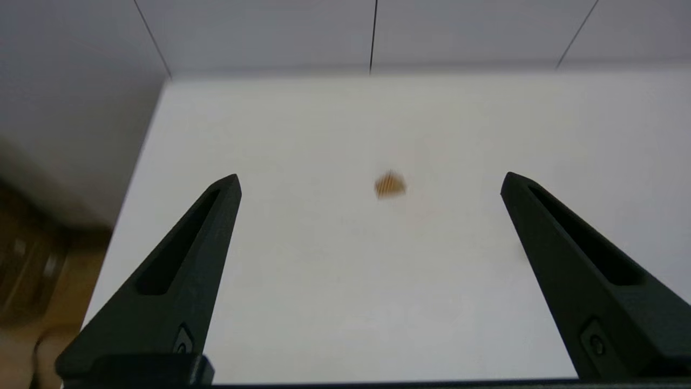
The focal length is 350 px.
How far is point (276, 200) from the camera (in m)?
0.53
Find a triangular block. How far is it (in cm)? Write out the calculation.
Position in the image: (390, 184)
Endpoints: (374, 189), (404, 179)
Size in pixels = √((404 - 374)² + (189 - 179)²) = 32 px
Physical size ≈ 5.1 cm
Distance = focal length × physical size / size in pixels = 350 × 5.1 / 32 = 55.8 cm
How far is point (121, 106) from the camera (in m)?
0.74
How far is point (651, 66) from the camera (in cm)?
73.5
